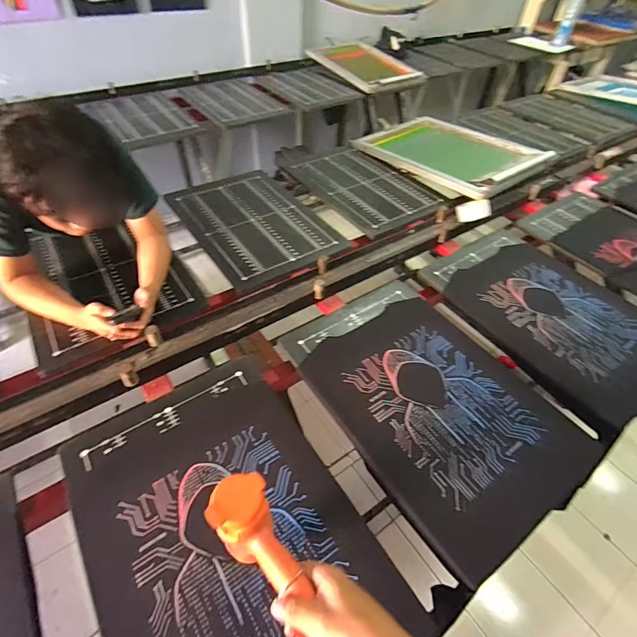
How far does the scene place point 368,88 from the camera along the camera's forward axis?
238.4 cm

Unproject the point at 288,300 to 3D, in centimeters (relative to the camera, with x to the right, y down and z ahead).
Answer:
(-8.0, -4.8, 98.8)

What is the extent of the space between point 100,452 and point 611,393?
1113 mm

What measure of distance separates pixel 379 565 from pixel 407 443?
21.6 centimetres

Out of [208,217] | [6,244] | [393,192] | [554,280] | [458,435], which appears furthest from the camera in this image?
[393,192]

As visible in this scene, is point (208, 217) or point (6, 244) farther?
point (208, 217)

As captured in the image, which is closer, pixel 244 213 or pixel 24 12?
pixel 244 213

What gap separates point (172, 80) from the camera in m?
2.40

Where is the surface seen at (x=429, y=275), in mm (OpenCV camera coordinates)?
(335, -130, 1121)

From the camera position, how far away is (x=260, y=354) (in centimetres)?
102.2

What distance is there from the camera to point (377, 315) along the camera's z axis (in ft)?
3.26

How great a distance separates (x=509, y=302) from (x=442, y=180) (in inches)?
25.12

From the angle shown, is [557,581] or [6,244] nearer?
[6,244]

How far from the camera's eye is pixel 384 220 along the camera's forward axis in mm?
1312

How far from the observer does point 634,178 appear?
1.69 m

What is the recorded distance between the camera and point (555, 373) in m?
0.92

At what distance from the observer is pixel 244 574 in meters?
0.59

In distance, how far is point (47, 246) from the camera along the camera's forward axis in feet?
3.73

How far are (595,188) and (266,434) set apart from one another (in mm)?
1843

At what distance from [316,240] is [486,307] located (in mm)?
554

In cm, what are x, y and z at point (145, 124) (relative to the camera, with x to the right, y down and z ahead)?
(-86.5, -96.7, 185.6)

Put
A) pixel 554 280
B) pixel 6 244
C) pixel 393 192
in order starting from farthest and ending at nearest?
pixel 393 192
pixel 554 280
pixel 6 244

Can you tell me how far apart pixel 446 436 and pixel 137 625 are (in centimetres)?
60.6
